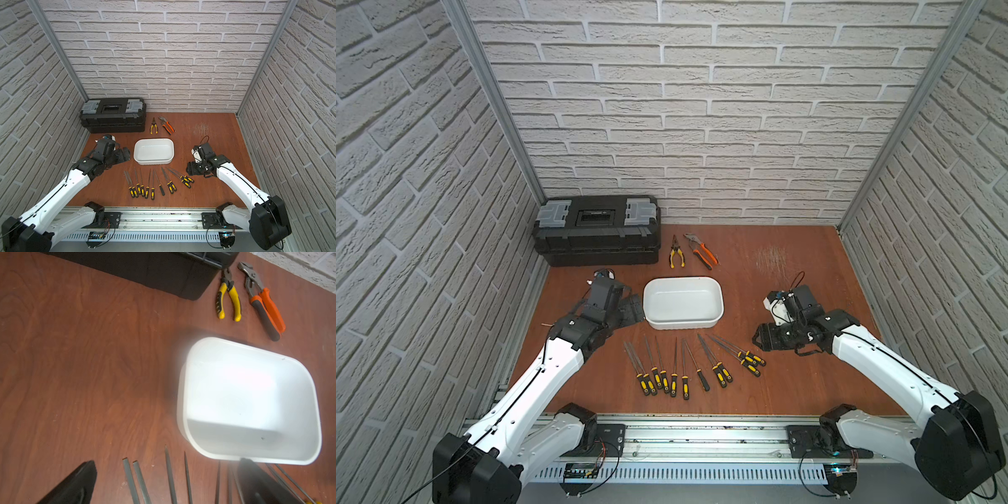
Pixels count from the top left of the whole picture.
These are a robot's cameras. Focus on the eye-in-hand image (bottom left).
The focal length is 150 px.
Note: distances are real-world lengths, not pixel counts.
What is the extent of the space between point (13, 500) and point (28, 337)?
206 millimetres

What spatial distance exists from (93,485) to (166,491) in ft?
0.61

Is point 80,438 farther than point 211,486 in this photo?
No

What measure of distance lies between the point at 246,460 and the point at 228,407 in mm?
213

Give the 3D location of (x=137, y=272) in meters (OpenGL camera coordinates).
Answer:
(-0.055, 0.176, -0.275)

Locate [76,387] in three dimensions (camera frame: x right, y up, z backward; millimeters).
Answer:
(-140, -13, -237)

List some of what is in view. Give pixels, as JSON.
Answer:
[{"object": "storage box", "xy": [181, 391]}]

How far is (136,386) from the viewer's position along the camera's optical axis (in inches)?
10.24

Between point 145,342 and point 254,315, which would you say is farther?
point 254,315

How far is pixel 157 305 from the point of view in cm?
30.6

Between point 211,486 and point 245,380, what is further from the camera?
point 245,380

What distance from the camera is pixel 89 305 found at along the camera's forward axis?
0.27 m

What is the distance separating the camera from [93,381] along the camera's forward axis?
245 millimetres

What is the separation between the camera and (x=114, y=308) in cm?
28.1

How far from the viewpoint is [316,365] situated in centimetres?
39.1

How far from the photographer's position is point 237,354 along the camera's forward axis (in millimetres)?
276

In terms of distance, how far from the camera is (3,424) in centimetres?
20.4

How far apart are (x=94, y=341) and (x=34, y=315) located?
0.10 m
